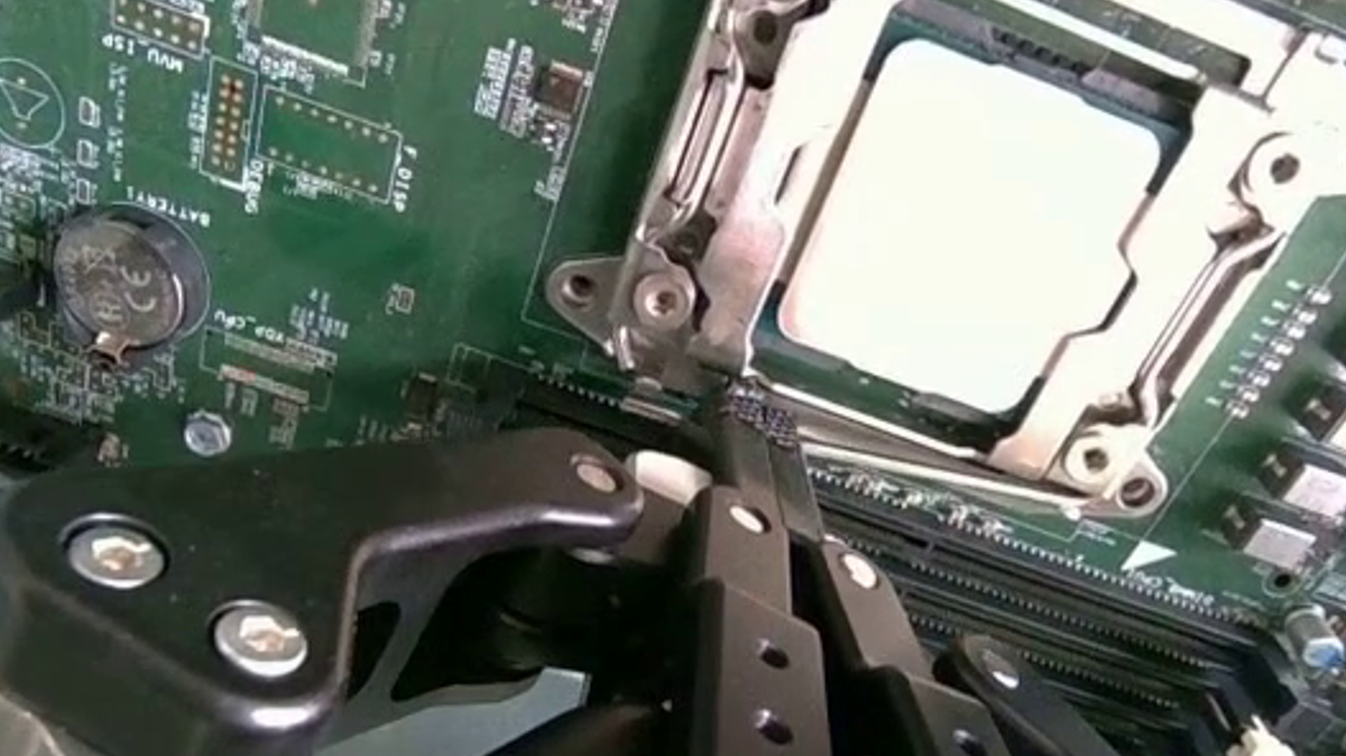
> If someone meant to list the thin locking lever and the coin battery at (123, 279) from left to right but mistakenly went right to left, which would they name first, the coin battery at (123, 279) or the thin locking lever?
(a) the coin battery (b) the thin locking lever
(b) the thin locking lever
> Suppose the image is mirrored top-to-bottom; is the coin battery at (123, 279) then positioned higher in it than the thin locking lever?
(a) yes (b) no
(b) no
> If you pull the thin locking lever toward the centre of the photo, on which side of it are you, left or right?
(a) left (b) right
(a) left
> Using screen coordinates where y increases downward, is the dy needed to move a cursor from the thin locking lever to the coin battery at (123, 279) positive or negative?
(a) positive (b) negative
(b) negative
